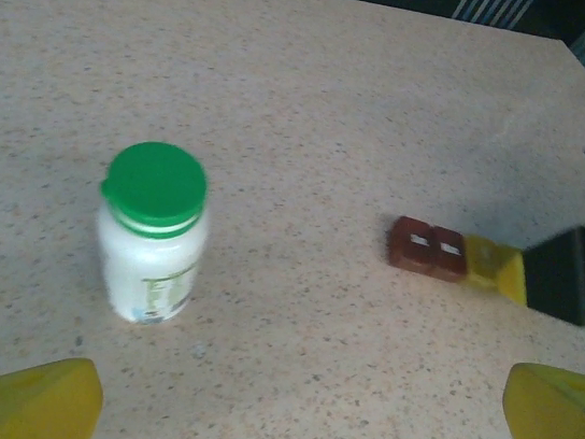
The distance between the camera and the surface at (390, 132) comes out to 41 cm.
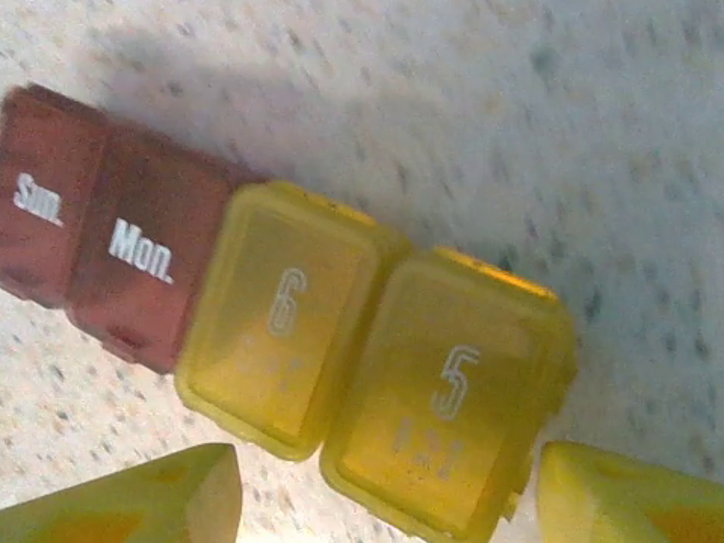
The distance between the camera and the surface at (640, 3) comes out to 9 cm.
